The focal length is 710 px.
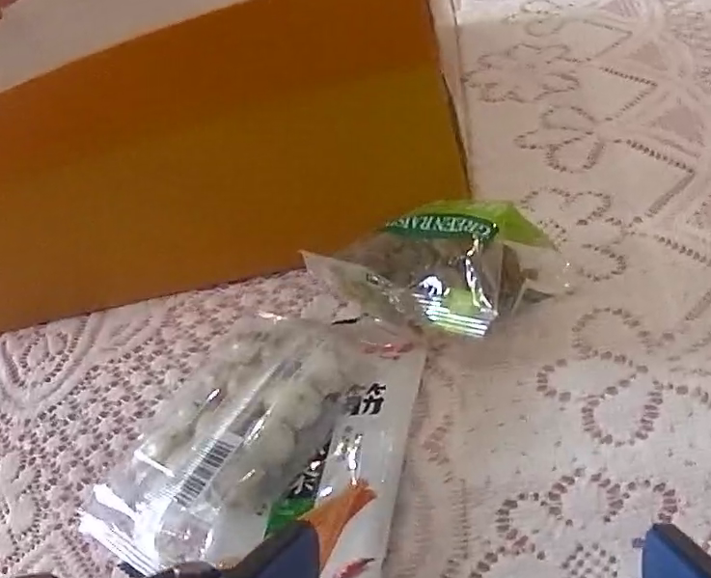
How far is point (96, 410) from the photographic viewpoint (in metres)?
0.275

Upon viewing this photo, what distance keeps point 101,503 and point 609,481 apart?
0.532 ft

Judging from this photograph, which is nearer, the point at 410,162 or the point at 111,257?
the point at 410,162

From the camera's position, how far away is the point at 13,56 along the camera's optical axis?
1.428 feet

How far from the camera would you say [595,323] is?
23.5 cm

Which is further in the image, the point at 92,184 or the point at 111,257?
the point at 111,257

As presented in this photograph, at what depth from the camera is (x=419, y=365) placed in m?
0.240

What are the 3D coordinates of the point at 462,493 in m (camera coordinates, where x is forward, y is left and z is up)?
(0.206, -0.031, -0.060)

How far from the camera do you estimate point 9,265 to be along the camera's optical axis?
30.0 cm

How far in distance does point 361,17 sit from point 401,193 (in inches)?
2.82

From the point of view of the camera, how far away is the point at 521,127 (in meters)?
0.328

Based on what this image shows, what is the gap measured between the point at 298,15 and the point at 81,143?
96 mm

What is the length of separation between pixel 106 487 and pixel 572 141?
0.237 meters

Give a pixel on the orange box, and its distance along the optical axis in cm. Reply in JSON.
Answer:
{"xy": [156, 188], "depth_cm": 26.9}

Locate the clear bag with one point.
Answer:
(243, 447)

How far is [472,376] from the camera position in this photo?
0.769ft

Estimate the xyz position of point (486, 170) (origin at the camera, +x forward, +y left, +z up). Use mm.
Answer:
(310, -56, 52)

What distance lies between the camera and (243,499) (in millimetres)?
207

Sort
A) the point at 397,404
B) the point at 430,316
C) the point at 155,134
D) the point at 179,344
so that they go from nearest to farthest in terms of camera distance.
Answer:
the point at 430,316 < the point at 397,404 < the point at 155,134 < the point at 179,344

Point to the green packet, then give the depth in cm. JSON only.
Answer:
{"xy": [441, 274], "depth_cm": 21.1}

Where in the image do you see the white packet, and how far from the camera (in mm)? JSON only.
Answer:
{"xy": [350, 536], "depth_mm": 193}
